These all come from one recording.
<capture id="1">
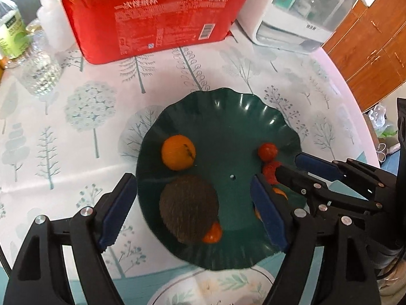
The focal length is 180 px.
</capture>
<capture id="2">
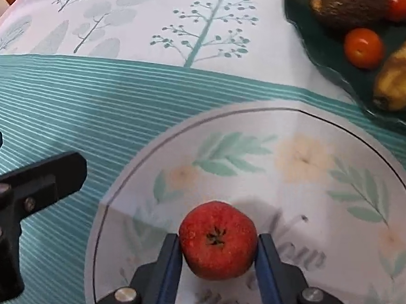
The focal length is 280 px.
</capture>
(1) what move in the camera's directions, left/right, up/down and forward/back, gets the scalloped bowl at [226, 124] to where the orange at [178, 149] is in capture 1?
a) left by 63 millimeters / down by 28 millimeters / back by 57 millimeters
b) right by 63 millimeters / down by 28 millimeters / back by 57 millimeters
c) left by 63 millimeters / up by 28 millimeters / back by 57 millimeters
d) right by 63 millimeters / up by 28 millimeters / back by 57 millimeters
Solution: a)
